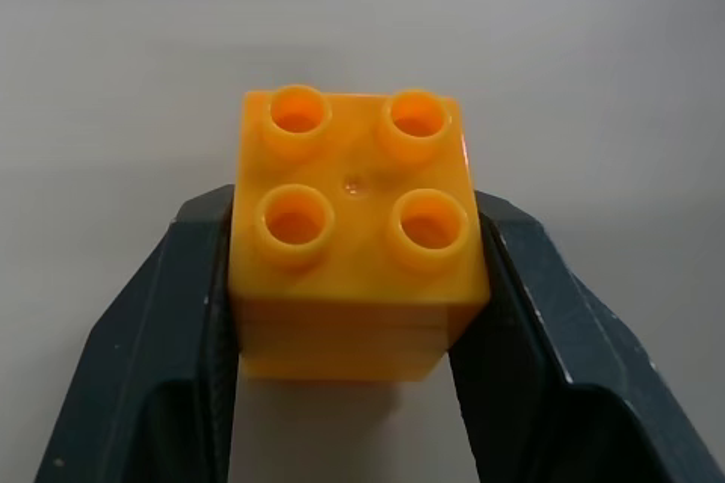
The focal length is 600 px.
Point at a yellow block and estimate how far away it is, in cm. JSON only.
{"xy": [358, 269], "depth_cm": 7.2}
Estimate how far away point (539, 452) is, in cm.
6.4
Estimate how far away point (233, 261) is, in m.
0.072
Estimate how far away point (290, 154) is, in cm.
7.9
